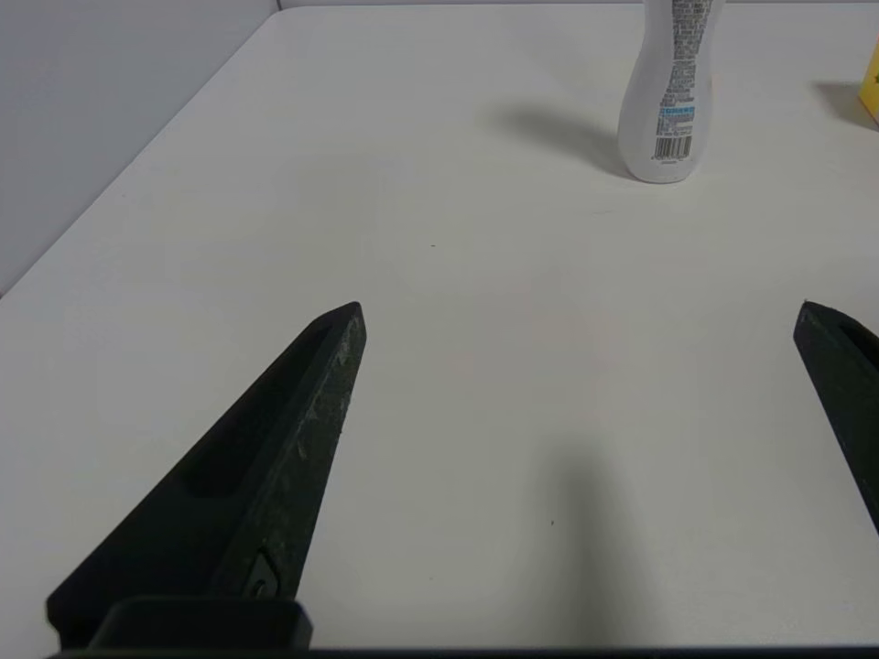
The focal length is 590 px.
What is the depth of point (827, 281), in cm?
31.7
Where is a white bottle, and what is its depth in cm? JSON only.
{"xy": [670, 102], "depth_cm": 34.0}
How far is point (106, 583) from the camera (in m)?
0.07
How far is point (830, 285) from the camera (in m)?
0.31
